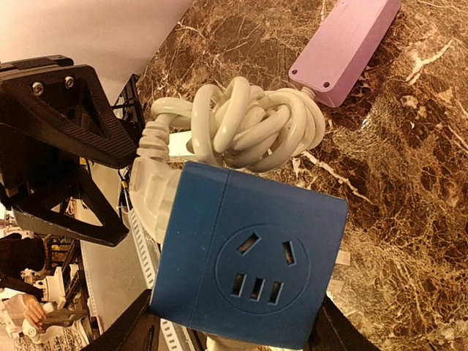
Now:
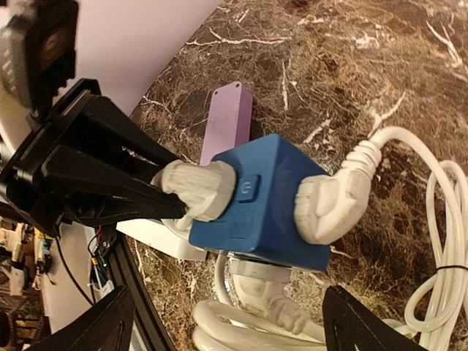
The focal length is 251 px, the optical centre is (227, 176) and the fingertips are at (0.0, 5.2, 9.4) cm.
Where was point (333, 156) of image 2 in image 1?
[366, 94]
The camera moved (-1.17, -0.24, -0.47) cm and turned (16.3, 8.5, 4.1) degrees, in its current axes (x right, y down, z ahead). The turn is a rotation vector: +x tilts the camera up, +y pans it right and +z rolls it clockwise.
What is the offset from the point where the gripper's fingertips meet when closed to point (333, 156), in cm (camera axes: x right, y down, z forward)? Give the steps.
Same point in image 1: (366, 94)
Lens distortion: too large to triangulate
Depth by eye ≈ 24.1 cm
Right of the camera ≈ 10.8 cm
Down from the camera ≈ -2.0 cm
From the fingertips = (right, down, depth) - fingertips = (10.8, -2.0, 24.1) - (0.0, 5.2, 9.4) = (10.8, -7.2, 14.7) cm
If I closed now, would that point be between the fingertips? no
